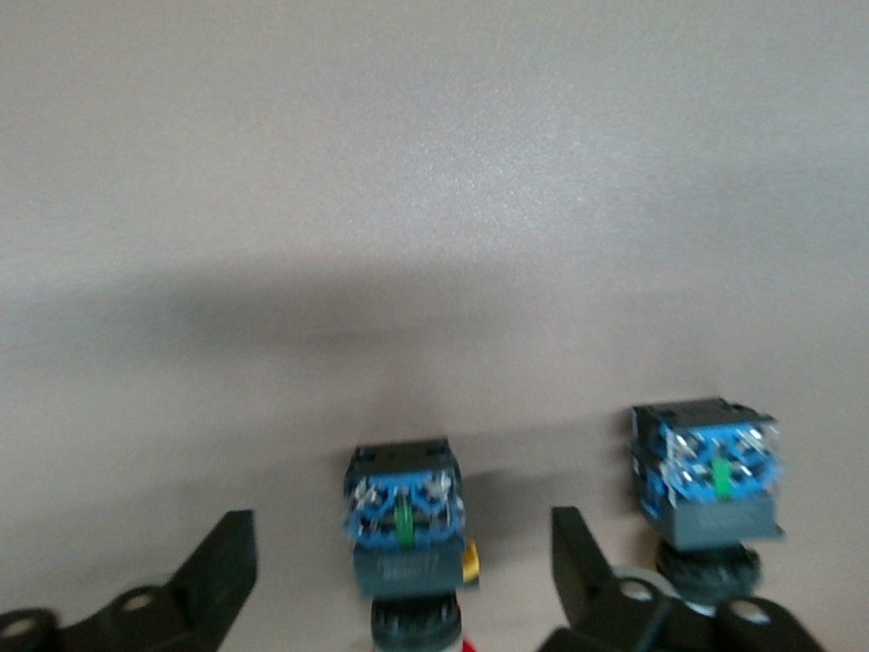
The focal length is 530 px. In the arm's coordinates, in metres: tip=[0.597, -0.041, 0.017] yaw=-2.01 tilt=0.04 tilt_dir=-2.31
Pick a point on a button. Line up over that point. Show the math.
Button: pixel (406, 537)
Spot straight below the gripper: (403, 519)
Offset right in the image ≈ 0.001 m
Offset up in the image ≈ -0.002 m
Image right, in the arm's axes = (cos(yaw), sin(yaw)) = (cos(-2.01), sin(-2.01)) = (-0.425, -0.905)
Image up, in the arm's axes = (-sin(yaw), cos(yaw)) = (0.905, -0.425)
Move = offset right × image right + offset up × image up = 0.001 × (-0.425, -0.905) + (-0.002) × (0.905, -0.425) = (-0.002, 0.000) m
New position = tip + move = (0.597, -0.041) + (-0.002, 0.000) = (0.595, -0.041) m
Distance to move = √((-0.002)² + 0.000²) = 0.002 m
Lined up before moving (within 0.02 m)? 0.002 < 0.02, so yes
